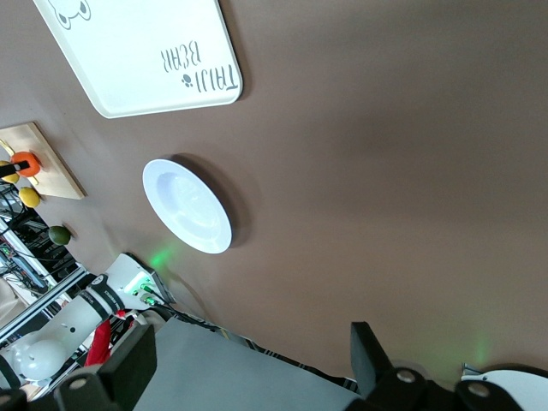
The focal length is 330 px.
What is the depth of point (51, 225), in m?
1.460
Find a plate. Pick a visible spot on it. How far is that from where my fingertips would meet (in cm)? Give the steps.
Where the fingertips would meet: pixel (254, 327), depth ~ 16.4 cm
Plate: pixel (185, 205), depth ~ 68.8 cm
Ahead = object depth - fingertip depth = 68.8 - 16.4 = 52.4 cm
Right of the fingertips ~ -17.7 cm
Down from the fingertips ~ -6.4 cm
Straight-line distance = sqrt(ahead**2 + right**2 + down**2) = sqrt(52.4**2 + (-17.7)**2 + (-6.4)**2) = 55.7 cm
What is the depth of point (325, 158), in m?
0.432
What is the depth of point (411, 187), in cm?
38.8
